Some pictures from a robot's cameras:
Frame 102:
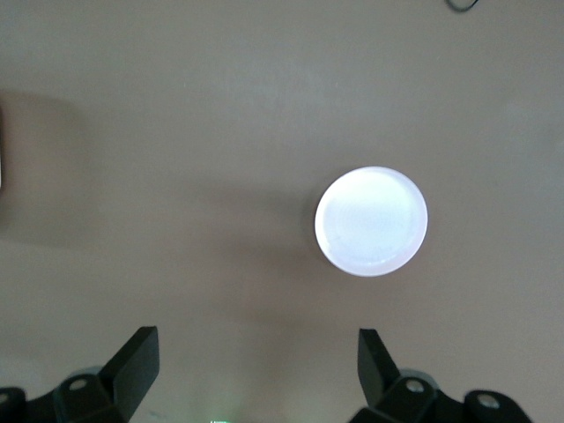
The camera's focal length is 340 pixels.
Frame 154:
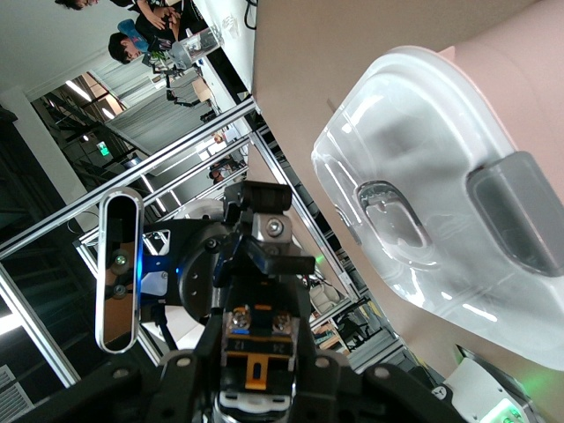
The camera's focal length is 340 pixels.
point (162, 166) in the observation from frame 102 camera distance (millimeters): 575
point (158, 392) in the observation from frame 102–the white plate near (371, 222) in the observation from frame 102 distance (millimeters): 527
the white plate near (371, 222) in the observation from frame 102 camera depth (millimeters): 576
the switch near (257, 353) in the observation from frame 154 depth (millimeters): 123
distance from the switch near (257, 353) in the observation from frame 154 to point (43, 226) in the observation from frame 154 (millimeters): 1603
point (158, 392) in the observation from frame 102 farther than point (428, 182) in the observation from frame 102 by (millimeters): 99
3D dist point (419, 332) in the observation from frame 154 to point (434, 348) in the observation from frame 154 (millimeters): 73
